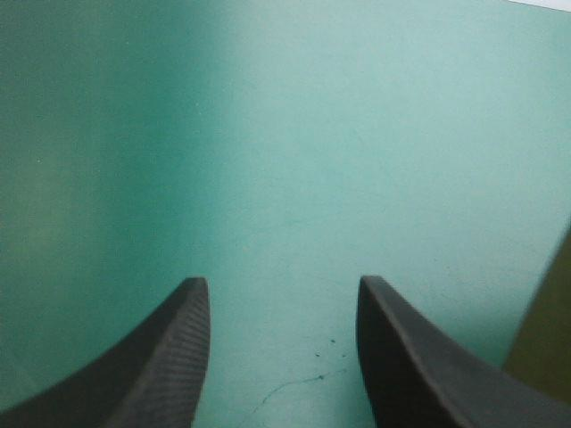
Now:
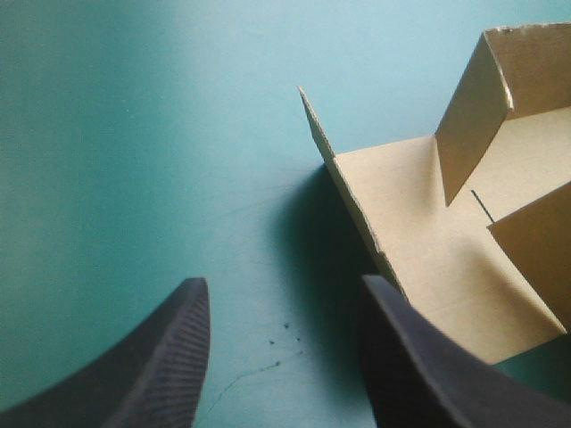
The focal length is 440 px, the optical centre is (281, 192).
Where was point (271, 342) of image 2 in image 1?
[317, 355]
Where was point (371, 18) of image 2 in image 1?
[439, 49]
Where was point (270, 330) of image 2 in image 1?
[317, 343]
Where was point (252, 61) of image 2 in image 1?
[319, 79]
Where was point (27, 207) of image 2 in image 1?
[100, 194]
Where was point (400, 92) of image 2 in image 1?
[462, 124]
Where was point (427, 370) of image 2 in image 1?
on the gripper
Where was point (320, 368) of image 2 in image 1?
[363, 388]
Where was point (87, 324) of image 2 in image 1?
[145, 312]
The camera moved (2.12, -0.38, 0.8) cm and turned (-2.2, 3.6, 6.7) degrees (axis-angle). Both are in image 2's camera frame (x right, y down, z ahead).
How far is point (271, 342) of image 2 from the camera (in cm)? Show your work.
In image 1: (317, 355)
Lens distortion: small
With the camera's turn undone = (317, 355) rotated by (2.2, -3.6, -6.7) degrees = (306, 332)
Shift in x = 306 − 271 = 35 px
Pixels from centre = 306 − 281 = 25 px
Depth = (focal length × move right − pixels from centre × move ahead) ÷ shift = (440 × 2.12 − 25 × 0.8) ÷ 35 = (932.8 − 20) ÷ 35 = 912.8 ÷ 35 = 26.1 cm
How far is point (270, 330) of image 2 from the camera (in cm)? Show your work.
In image 1: (317, 343)
Lens distortion: small
With the camera's turn undone = (317, 343) rotated by (2.2, -3.6, -6.7) degrees = (305, 320)
Shift in x = 305 − 270 = 35 px
Pixels from centre = 305 − 281 = 24 px
Depth = (focal length × move right − pixels from centre × move ahead) ÷ shift = (440 × 2.12 − 24 × 0.8) ÷ 35 = (932.8 − 19.2) ÷ 35 = 913.6 ÷ 35 = 26.1 cm
